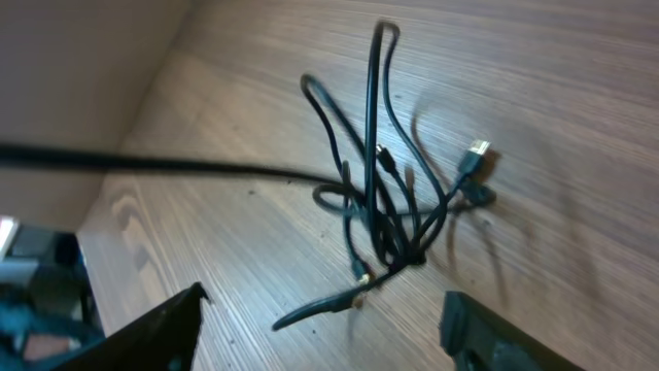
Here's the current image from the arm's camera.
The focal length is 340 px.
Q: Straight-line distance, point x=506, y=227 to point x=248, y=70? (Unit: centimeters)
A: 43.7 centimeters
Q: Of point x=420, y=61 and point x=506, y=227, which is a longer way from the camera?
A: point x=420, y=61
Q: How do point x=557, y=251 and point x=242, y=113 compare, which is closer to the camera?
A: point x=557, y=251
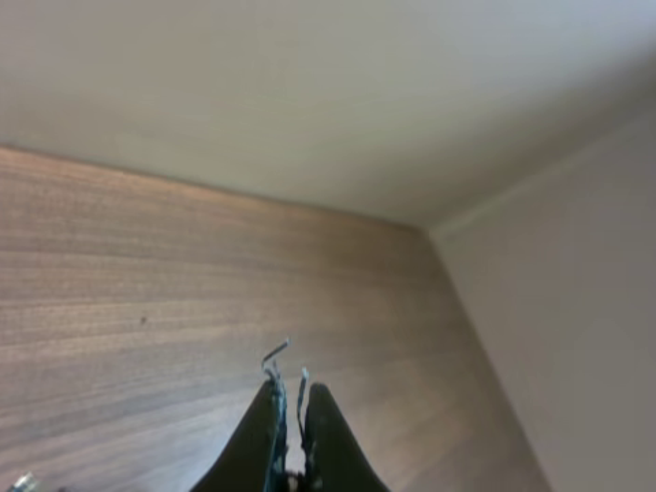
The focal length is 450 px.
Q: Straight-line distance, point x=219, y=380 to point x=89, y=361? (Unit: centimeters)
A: 11.8 centimeters
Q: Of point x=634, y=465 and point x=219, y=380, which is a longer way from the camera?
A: point x=634, y=465
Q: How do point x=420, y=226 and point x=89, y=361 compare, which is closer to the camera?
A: point x=89, y=361
